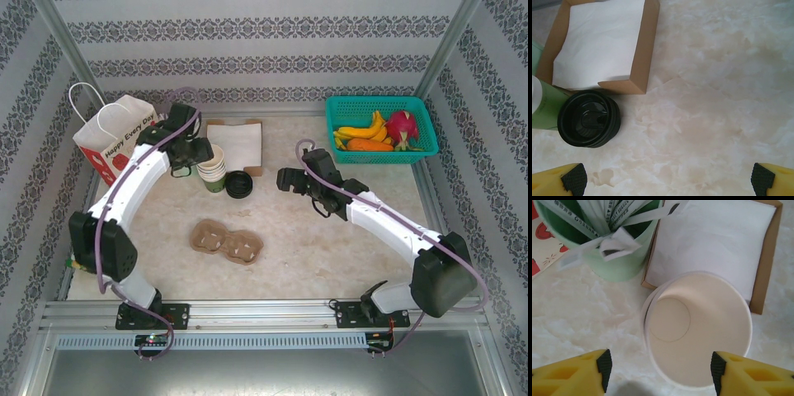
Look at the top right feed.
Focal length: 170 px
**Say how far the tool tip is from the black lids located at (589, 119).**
From the fingertips, the distance to the black lids located at (589, 119) comes to 224mm.

